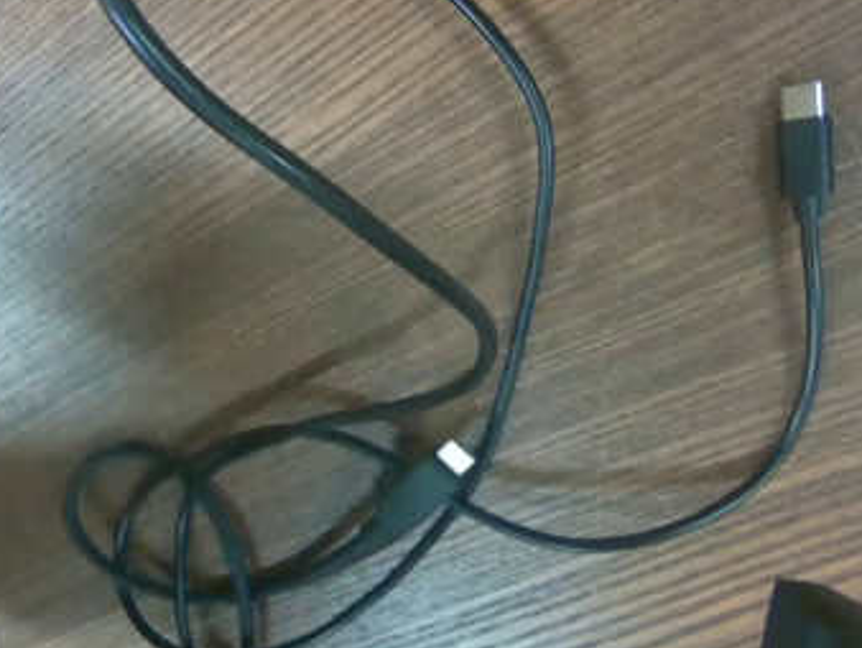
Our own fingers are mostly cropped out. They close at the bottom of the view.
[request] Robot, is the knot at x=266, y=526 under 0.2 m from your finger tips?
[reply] yes
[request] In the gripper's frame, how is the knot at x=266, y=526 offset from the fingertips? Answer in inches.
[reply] 1.3 left; 3.1 down; 4.5 forward
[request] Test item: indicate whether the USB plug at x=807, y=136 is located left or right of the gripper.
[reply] right
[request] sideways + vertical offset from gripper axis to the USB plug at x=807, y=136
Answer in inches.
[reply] 3.4 right; 1.4 up
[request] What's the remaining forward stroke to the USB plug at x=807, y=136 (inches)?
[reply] 3.9
